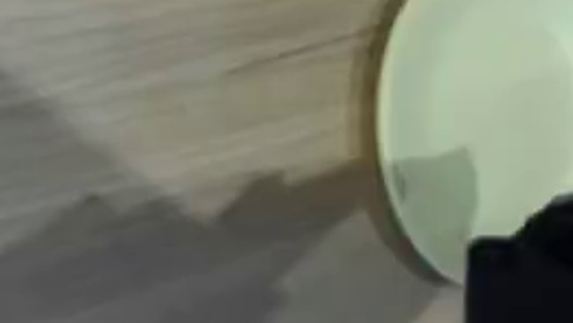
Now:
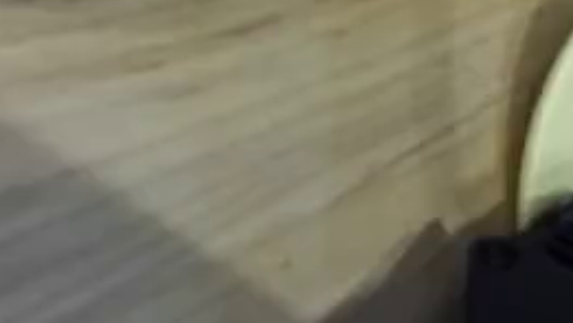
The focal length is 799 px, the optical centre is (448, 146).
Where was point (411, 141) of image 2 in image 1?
[298, 44]
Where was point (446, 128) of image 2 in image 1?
[334, 39]
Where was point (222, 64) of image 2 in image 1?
out of view
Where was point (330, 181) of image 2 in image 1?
[219, 60]
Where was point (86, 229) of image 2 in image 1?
[25, 57]
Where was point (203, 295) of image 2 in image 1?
[110, 116]
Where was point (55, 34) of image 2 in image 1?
out of view
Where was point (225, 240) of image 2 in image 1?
[128, 83]
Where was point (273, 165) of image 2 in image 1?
[169, 41]
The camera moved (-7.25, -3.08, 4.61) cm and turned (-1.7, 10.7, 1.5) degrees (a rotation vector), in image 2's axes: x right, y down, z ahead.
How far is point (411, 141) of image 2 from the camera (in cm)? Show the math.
Match in image 1: (298, 44)
Lens distortion: small
Without the rotation = (298, 44) rotated by (1.7, -10.7, -1.5) degrees = (132, 20)
Disparity in x = 132 − 411 = -279 px
Pixels from centre = 132 − 448 = -316 px
Depth = (focal length × move right − pixels from centre × move ahead) / disparity = (799 × (-7.25) − (-316) × 4.61) / (-279) = (-5792.75 − (-1456.76)) / (-279) = -4335.99 / (-279) = 15.5 cm
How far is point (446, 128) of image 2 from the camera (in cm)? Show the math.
Match in image 1: (334, 39)
Lens distortion: small
Without the rotation = (334, 39) rotated by (1.7, -10.7, -1.5) degrees = (171, 14)
Disparity in x = 171 − 446 = -275 px
Pixels from centre = 171 − 448 = -277 px
Depth = (focal length × move right − pixels from centre × move ahead) / disparity = (799 × (-7.25) − (-277) × 4.61) / (-275) = (-5792.75 − (-1276.97)) / (-275) = -4515.78 / (-275) = 16.4 cm
